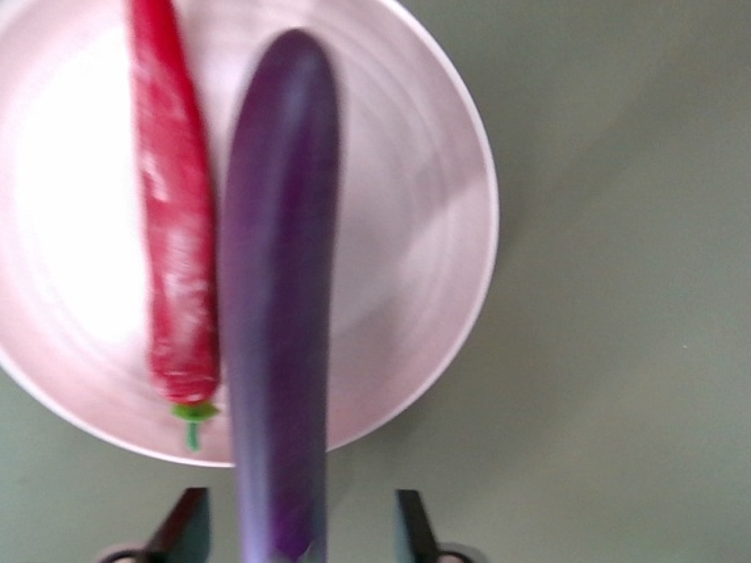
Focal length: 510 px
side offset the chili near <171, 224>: 2in to the left
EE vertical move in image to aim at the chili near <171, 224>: Up
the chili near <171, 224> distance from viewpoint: 7in
